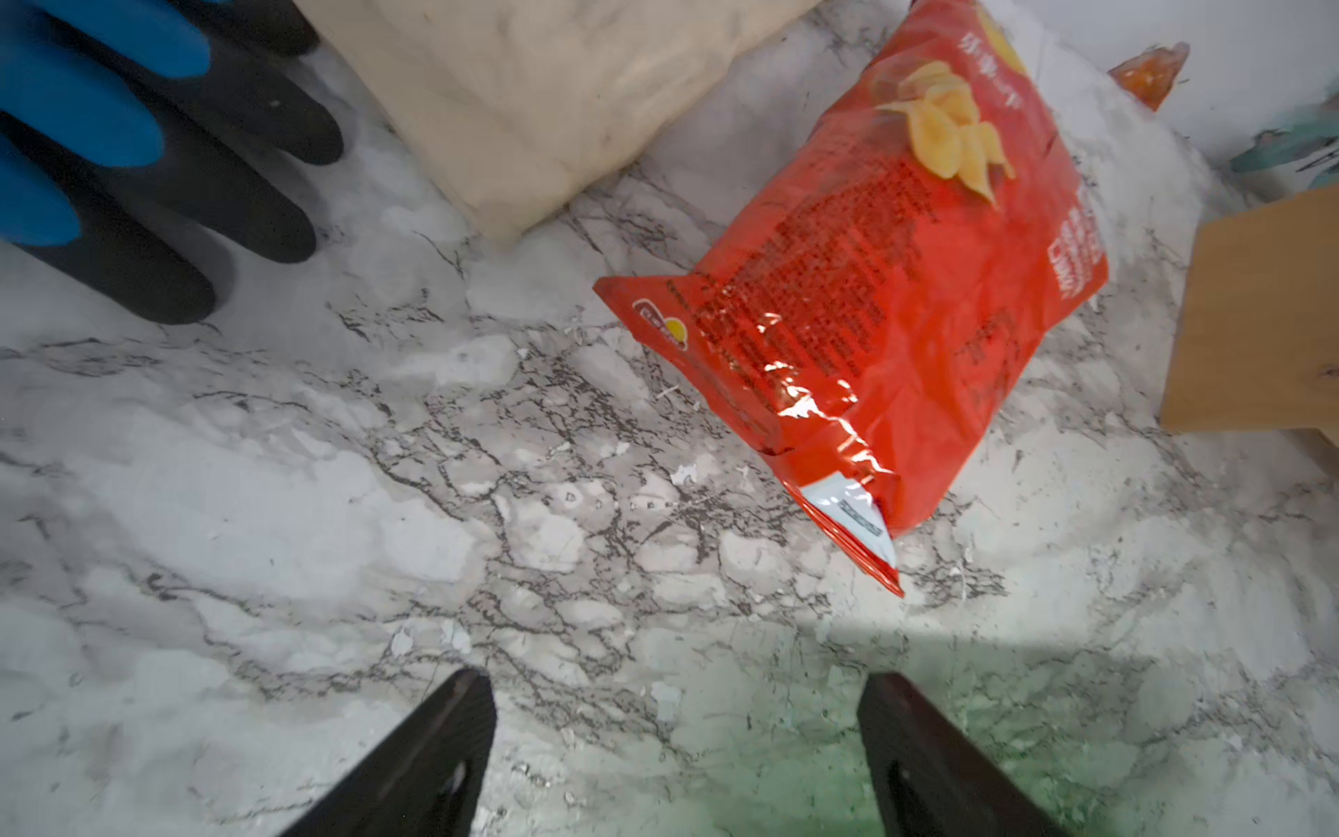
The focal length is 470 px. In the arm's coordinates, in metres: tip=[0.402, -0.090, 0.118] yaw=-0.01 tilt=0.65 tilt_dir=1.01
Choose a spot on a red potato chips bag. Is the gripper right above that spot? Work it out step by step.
Red potato chips bag: at (862, 315)
Where the gripper would land: (586, 581)
Error right in the picture ≈ 0.068 m
Error up in the picture ≈ 0.086 m
Picture right, in the arm's axes = (cos(yaw), sin(yaw)) = (cos(-0.01), sin(-0.01)) = (1.000, -0.010)
Picture up, in the arm's axes = (-sin(yaw), cos(yaw)) = (0.010, 1.000)
Move = error right × picture right + error up × picture up = 0.068 × (1.000, -0.010) + 0.086 × (0.010, 1.000) = (0.069, 0.085) m
New position = tip + move = (0.402, -0.090) + (0.069, 0.085) = (0.471, -0.005) m
Length of the move = √(0.069² + 0.085²) = 0.109 m
Lined up (within 0.02 m)? 0.109 ≥ 0.02, so no
